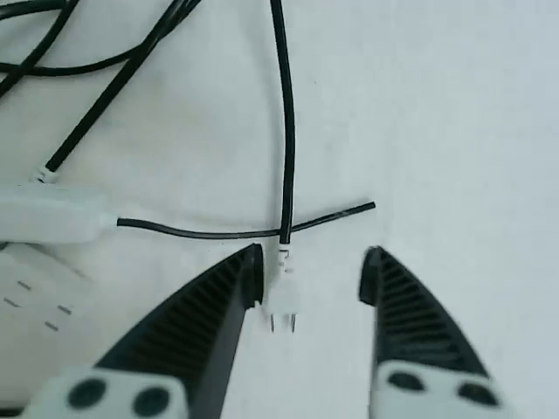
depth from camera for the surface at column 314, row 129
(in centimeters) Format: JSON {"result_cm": 20.3}
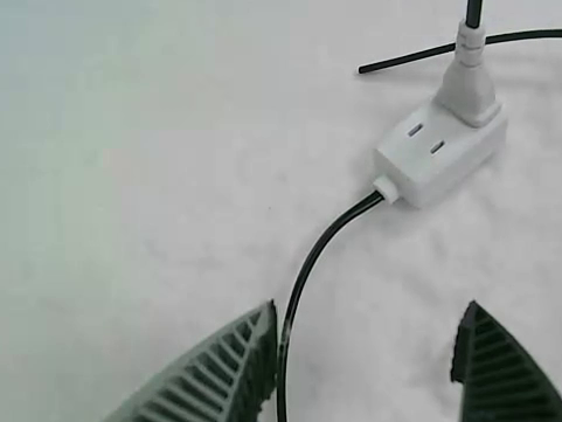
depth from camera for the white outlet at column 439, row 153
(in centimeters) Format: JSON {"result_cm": 19.8}
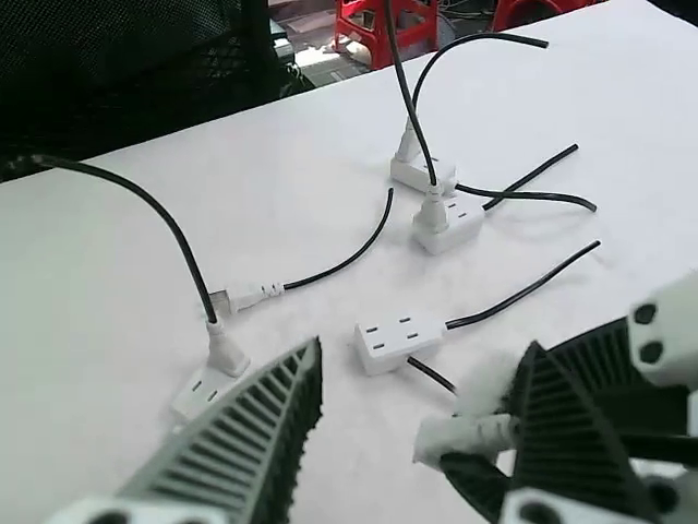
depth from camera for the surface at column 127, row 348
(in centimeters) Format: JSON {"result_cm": 32.1}
